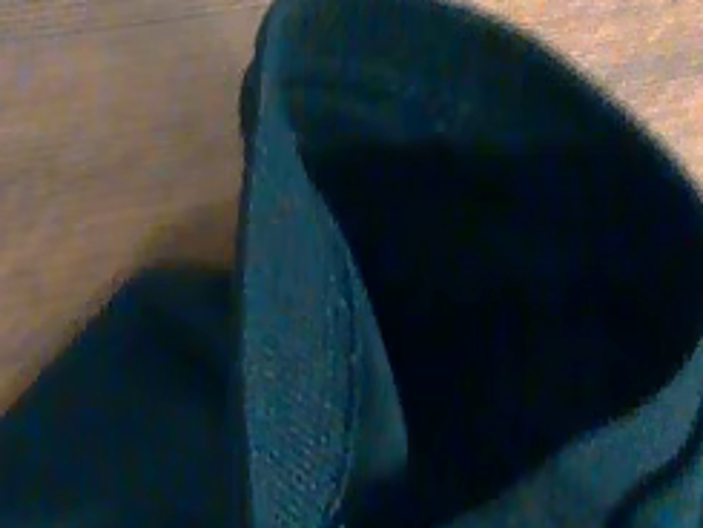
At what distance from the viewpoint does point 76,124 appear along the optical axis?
15.9cm

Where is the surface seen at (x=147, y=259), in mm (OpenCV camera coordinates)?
(-36, -1, 163)

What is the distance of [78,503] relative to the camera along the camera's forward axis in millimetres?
151

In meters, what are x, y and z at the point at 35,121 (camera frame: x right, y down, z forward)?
(-0.055, -0.024, 0.157)

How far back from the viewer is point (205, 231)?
16.7 cm

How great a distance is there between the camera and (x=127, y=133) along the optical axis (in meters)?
0.163

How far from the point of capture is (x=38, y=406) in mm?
153

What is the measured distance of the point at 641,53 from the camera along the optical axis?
0.664 feet

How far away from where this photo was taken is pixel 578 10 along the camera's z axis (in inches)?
7.76

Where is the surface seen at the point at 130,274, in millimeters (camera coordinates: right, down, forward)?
(-39, 2, 162)

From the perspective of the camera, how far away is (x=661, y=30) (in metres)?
0.204

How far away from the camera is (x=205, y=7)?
0.553 ft
